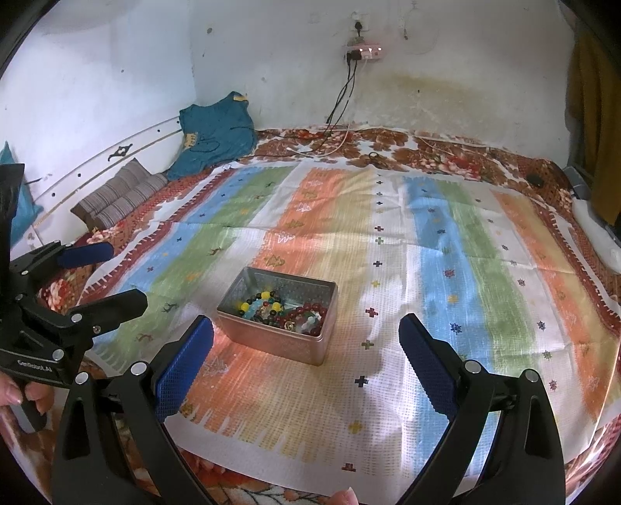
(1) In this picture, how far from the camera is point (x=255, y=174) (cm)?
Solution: Somewhere near 79.5 centimetres.
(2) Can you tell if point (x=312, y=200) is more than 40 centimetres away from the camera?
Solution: yes
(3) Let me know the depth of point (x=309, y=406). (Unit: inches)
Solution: I'd estimate 9.2 inches.
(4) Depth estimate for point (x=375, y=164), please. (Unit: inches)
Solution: 31.6 inches, roughly.
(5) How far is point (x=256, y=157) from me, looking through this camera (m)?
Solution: I'd say 0.934 metres.
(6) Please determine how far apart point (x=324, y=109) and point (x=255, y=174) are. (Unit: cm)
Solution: I'd say 53.0 centimetres.
